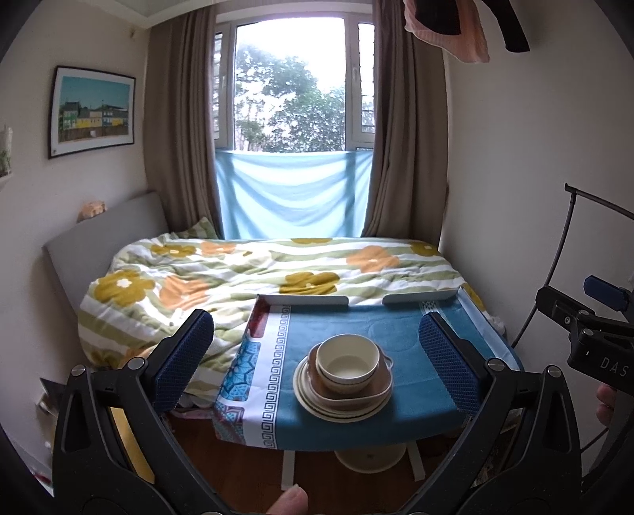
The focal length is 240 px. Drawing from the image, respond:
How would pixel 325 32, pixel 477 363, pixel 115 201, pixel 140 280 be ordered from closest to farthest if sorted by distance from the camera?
pixel 477 363, pixel 140 280, pixel 115 201, pixel 325 32

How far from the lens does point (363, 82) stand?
4.937ft

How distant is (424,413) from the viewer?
355 millimetres

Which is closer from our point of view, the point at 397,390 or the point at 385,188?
the point at 397,390

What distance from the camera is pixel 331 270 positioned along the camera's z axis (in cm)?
125.7

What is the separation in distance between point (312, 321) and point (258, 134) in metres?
1.491

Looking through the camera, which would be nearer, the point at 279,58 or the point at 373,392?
the point at 373,392

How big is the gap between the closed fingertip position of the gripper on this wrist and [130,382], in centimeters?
10.0

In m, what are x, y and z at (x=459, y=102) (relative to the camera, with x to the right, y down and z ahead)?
(0.902, -0.891, 1.165)

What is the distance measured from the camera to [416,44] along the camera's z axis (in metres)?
1.171

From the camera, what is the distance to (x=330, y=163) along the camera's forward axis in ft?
5.623

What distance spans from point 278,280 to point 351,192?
0.951 metres

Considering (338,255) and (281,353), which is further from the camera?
(338,255)

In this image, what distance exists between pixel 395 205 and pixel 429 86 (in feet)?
2.969

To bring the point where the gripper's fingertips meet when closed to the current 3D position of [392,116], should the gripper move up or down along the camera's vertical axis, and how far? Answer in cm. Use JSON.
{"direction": "up", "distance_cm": 85.5}

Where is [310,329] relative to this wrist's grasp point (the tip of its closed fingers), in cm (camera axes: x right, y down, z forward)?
(-1.8, 19.4, 48.4)

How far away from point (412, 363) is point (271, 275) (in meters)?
0.846

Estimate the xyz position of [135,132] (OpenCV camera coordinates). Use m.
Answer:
(-1.283, -0.781, 1.239)

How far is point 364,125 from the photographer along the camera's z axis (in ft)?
5.336

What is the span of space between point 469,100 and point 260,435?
172.5 cm

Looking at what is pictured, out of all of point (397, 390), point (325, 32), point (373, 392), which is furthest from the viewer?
point (325, 32)

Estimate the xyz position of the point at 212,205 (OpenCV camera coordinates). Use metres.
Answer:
(-0.800, -0.289, 1.746)

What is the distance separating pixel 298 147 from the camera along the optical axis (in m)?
1.705

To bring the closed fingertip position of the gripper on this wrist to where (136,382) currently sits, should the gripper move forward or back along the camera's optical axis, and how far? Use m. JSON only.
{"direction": "back", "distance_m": 0.074}

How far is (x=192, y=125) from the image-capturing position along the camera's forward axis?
140.9 cm

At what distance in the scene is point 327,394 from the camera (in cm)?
37.9

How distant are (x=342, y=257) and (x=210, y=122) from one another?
4.258 ft
